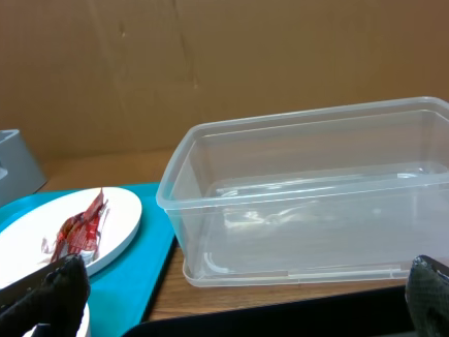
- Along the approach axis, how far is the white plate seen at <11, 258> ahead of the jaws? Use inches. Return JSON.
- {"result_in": 8.9}
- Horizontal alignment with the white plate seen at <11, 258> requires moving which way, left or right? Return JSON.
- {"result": "left"}
